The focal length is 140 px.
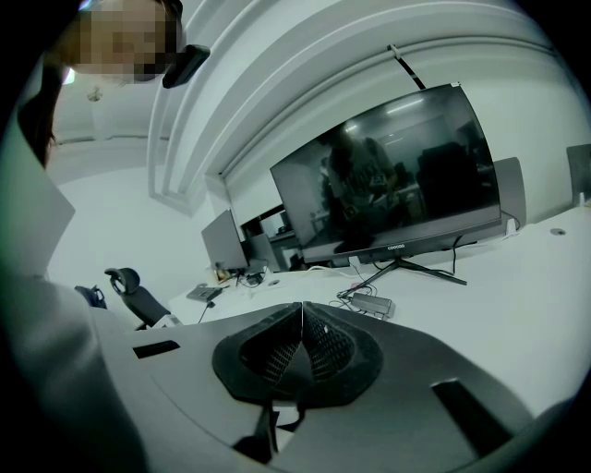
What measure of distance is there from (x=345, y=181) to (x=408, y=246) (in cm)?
23.2

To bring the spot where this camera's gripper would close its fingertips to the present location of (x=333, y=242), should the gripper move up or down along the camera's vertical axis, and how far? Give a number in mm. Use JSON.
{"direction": "up", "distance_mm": 33}

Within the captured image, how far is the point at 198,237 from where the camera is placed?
5.197 ft

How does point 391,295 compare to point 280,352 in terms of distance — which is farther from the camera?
point 391,295

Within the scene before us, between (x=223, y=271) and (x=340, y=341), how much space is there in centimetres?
123.9

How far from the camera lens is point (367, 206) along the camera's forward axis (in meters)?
0.329

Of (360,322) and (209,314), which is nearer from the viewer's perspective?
(360,322)

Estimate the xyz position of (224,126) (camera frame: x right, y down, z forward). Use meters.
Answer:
(-0.622, -0.865, 0.840)

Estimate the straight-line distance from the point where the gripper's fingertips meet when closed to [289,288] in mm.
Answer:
484

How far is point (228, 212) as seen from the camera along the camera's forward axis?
2.365 feet

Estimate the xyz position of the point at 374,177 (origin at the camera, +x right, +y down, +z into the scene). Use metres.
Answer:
(0.170, -0.139, 0.299)

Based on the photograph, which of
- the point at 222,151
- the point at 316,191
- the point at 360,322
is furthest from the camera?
the point at 222,151

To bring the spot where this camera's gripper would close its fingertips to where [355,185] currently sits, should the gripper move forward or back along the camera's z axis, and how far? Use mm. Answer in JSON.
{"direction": "forward", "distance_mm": 221}

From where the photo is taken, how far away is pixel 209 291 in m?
0.749

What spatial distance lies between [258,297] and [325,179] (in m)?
0.541

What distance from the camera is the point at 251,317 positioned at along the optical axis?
3.12 inches

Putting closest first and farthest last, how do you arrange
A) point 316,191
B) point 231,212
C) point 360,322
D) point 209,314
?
1. point 360,322
2. point 316,191
3. point 209,314
4. point 231,212

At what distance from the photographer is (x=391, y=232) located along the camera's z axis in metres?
0.317

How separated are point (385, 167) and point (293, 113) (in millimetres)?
818

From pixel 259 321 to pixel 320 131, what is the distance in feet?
2.966

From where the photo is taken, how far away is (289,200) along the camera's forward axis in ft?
1.458

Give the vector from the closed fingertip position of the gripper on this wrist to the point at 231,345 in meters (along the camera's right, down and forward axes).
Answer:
(-0.027, -0.001, -0.055)

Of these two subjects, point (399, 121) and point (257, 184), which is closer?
point (399, 121)

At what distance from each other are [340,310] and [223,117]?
1.304 metres

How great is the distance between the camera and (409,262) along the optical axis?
14.01 inches

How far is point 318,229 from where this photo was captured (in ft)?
1.391

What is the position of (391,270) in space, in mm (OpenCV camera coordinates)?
(283, 111, 397)
